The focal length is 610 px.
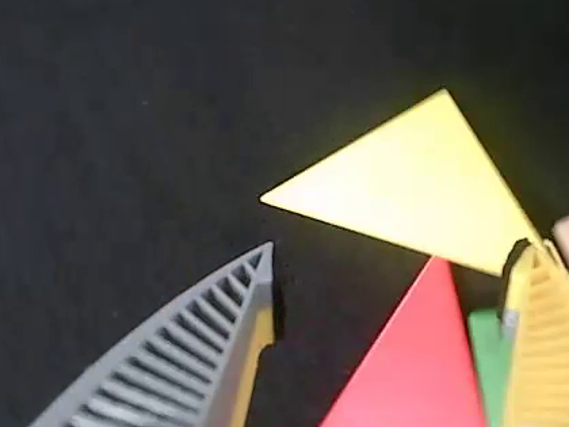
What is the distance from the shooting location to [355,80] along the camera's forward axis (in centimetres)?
19.4

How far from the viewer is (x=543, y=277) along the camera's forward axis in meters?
0.116

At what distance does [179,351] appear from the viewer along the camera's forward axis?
3.86 inches

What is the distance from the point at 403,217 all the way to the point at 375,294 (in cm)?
2.6

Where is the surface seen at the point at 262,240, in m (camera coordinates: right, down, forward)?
(-0.007, 0.009, 0.205)

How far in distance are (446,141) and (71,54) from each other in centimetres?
13.7

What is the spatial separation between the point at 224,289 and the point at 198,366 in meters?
0.021

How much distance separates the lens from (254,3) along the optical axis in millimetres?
203

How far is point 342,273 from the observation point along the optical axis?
7.78 inches

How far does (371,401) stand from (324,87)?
0.100m

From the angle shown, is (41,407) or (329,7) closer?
(329,7)

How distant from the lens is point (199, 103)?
21.0 centimetres

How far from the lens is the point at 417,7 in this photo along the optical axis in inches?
7.38

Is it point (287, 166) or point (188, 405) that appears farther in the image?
point (287, 166)

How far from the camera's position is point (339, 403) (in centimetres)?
19.9

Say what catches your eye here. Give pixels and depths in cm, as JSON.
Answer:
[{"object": "red triangle", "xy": [415, 395], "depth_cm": 19.0}]

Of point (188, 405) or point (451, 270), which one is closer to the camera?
point (188, 405)

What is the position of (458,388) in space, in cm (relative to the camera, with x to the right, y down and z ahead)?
(5.2, 5.2, 18.6)
